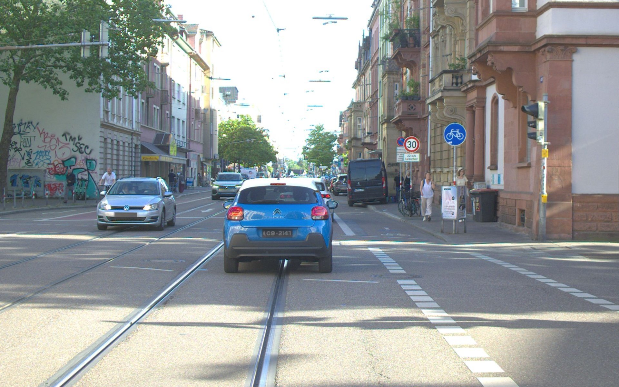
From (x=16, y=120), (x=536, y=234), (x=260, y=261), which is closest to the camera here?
(x=260, y=261)

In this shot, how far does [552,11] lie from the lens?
27.3 m

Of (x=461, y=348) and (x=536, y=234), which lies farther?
(x=536, y=234)

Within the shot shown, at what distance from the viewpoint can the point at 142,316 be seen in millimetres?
11873

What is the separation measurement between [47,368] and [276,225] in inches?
309

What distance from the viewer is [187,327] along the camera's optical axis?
11.1 m

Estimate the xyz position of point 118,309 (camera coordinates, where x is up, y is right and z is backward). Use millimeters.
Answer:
(-1333, -2113, -12382)

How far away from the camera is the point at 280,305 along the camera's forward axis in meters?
13.3

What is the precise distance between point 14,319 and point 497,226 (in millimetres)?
22226

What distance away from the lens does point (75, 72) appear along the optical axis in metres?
62.3

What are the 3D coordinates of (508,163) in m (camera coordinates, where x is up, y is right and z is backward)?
(0.86, 6.55, -36.05)

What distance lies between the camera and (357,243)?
991 inches

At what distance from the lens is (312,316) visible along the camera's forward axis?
39.2 feet

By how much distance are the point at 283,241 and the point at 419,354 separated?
23.1 feet

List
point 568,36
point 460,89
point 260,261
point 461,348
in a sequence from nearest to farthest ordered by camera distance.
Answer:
point 461,348 → point 260,261 → point 568,36 → point 460,89

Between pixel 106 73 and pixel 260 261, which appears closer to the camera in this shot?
pixel 260 261

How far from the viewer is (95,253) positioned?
67.2ft

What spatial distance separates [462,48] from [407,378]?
4127 cm

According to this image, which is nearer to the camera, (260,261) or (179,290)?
(179,290)

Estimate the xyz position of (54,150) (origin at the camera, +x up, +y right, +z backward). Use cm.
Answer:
(217, -1430, -6234)

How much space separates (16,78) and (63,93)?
107 inches

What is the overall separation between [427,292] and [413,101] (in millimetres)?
44913

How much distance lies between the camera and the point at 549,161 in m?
26.4
